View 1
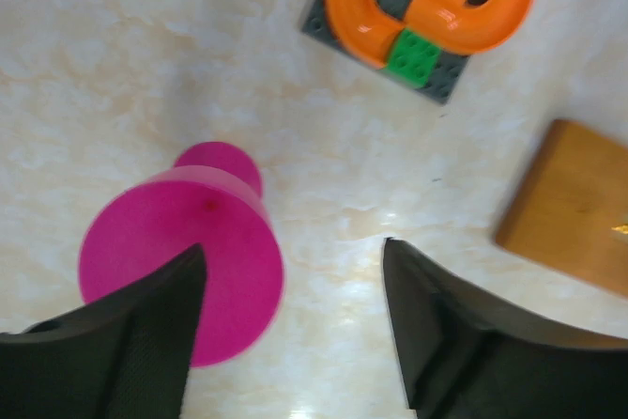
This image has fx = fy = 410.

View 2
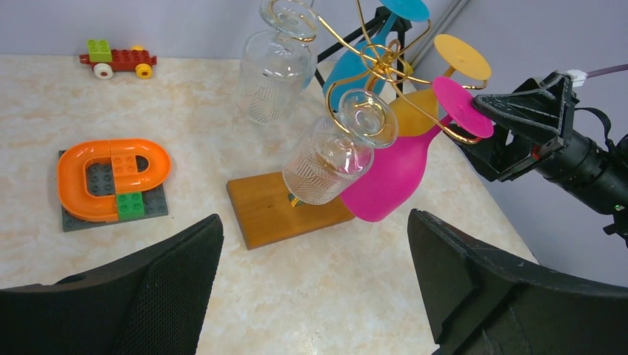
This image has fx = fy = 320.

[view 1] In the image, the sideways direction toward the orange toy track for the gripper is right.
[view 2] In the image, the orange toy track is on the left.
